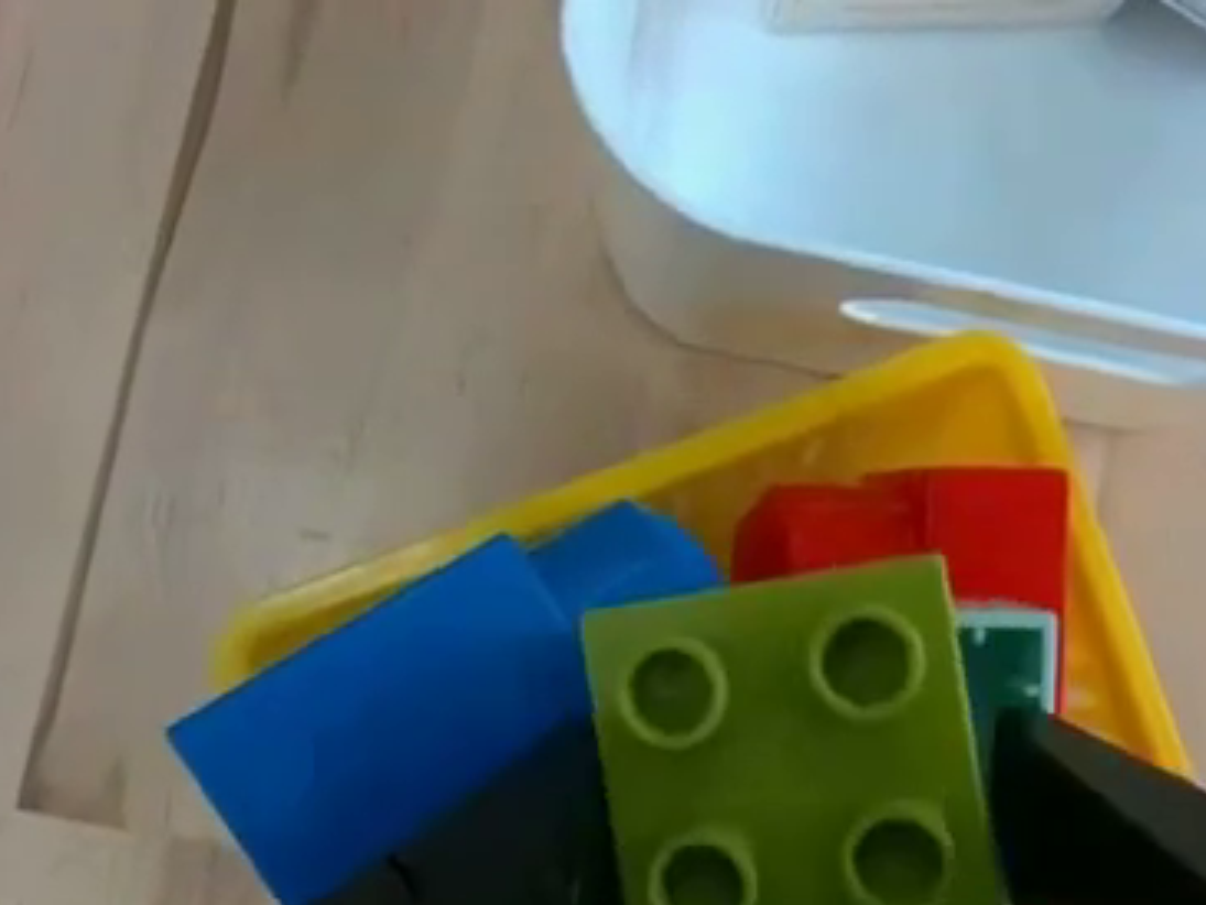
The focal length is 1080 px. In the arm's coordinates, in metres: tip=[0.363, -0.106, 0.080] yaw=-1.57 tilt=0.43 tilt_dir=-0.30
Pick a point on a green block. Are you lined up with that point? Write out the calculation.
Green block: pixel (778, 688)
Going straight down, the gripper lands at: (827, 770)
Offset right in the picture ≈ -0.009 m
Offset up in the picture ≈ 0.009 m
Picture right, in the arm's axes = (cos(yaw), sin(yaw)) = (cos(-1.57), sin(-1.57)) = (0.001, -1.000)
Picture up, in the arm's axes = (-sin(yaw), cos(yaw)) = (1.000, 0.001)
Move = offset right × picture right + offset up × picture up = -0.009 × (0.001, -1.000) + 0.009 × (1.000, 0.001) = (0.009, 0.009) m
Target = tip + move = (0.363, -0.106) + (0.009, 0.009) = (0.372, -0.097) m
Length of the move = √(0.009² + 0.009²) = 0.013 m
Lined up (within 0.02 m)? 0.013 < 0.02, so yes
